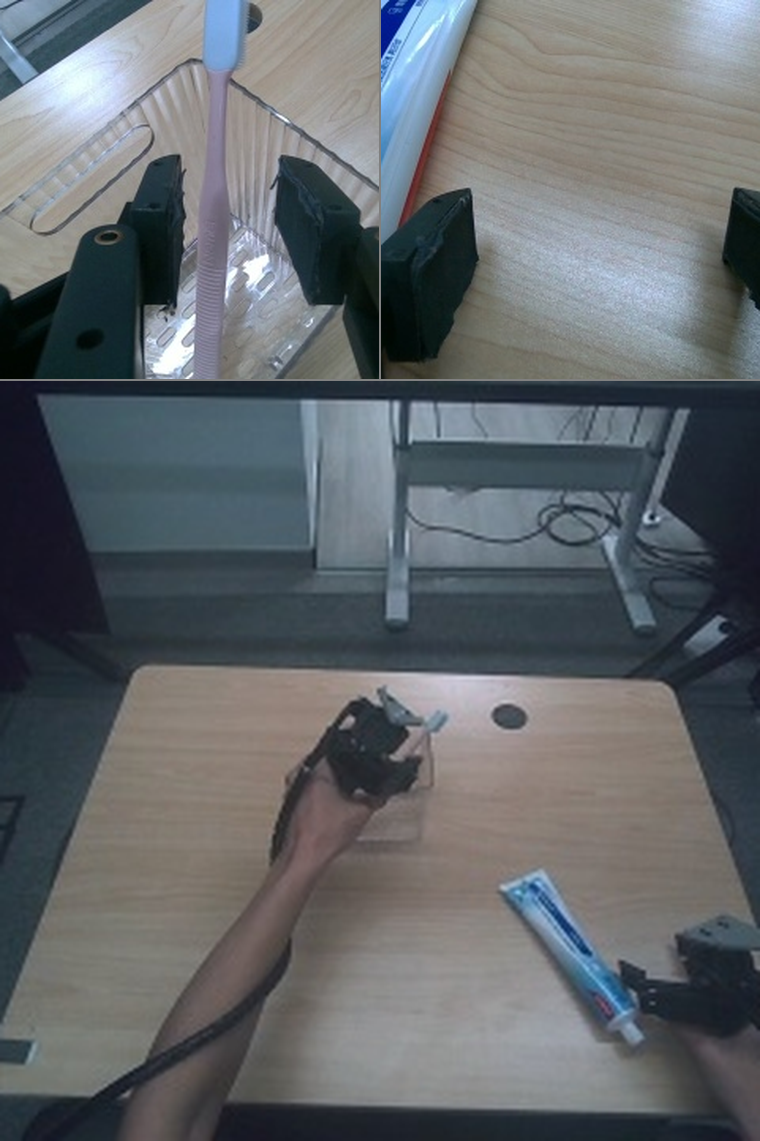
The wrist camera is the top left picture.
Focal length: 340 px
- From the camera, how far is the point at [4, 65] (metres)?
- Looks like 1.319 m.
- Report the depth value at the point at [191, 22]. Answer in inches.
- Somewhere near 12.3 in.
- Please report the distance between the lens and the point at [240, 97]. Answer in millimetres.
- 114 mm from the camera.
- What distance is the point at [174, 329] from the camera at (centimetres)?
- I'd say 19.0 cm.
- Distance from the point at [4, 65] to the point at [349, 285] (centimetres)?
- Straight line: 152.0 cm.
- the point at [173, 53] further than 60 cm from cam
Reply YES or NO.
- NO
